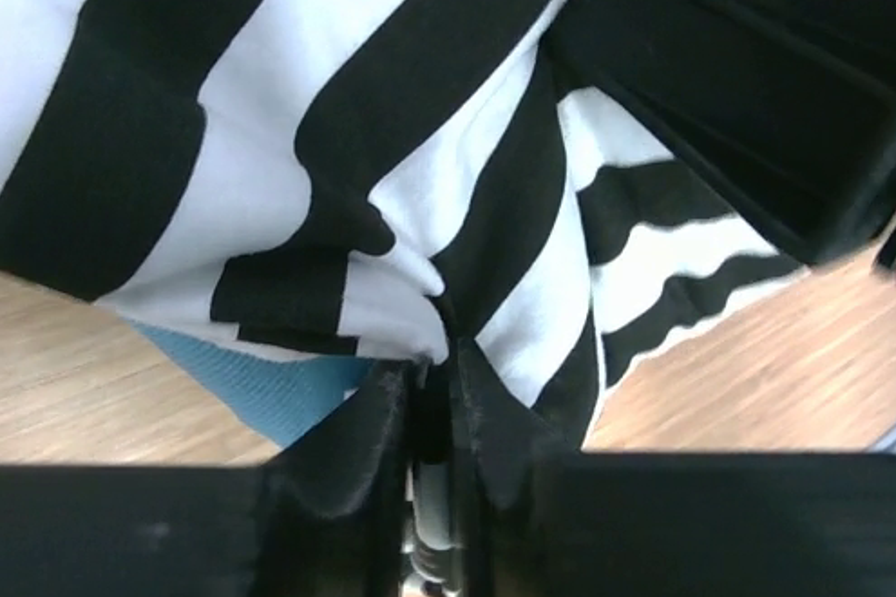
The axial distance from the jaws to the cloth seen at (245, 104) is 1 centimetre.
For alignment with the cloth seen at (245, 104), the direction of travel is left.
